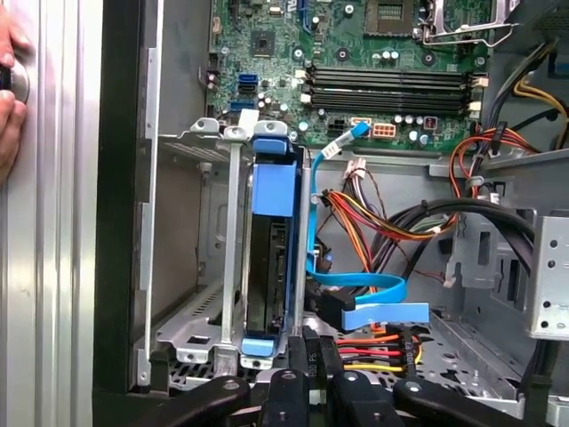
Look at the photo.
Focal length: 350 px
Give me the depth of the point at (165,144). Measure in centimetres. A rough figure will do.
23 cm

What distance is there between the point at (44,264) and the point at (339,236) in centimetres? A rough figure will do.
30 cm

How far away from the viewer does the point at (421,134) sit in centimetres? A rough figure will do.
31 cm

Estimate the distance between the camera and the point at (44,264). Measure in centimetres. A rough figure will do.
36 cm

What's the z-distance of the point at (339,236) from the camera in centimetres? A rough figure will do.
33 cm

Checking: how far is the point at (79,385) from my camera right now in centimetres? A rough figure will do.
37 cm

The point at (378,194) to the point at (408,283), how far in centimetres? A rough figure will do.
9 cm

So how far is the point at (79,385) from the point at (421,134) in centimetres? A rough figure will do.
43 cm

